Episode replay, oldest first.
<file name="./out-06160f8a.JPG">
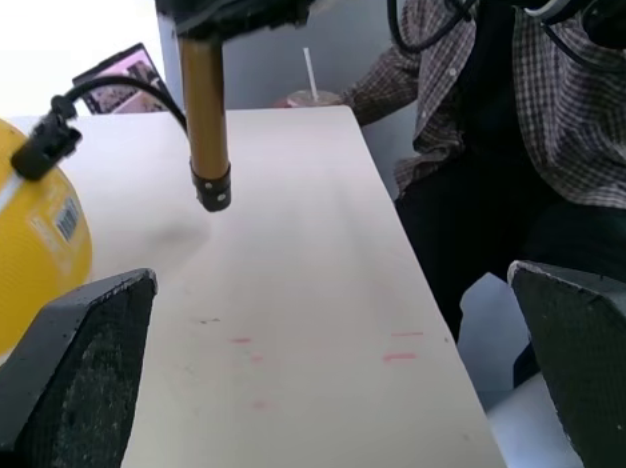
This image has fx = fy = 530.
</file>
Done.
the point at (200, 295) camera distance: 37.7 cm
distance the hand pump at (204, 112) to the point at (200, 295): 13.3 cm
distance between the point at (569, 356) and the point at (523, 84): 77.2 cm
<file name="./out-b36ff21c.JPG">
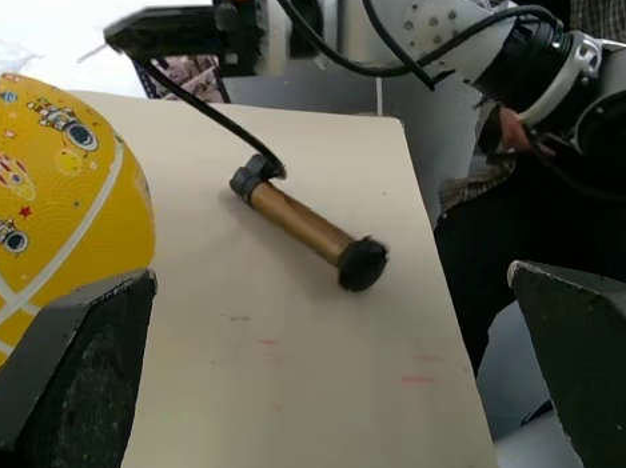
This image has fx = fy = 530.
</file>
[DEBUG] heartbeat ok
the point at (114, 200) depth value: 26.1 cm
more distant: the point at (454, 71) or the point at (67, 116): the point at (454, 71)
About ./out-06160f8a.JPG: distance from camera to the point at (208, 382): 30.8 cm
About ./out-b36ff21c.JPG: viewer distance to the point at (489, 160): 93.7 cm
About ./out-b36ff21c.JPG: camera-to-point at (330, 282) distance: 42.0 cm
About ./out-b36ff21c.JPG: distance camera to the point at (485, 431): 31.4 cm
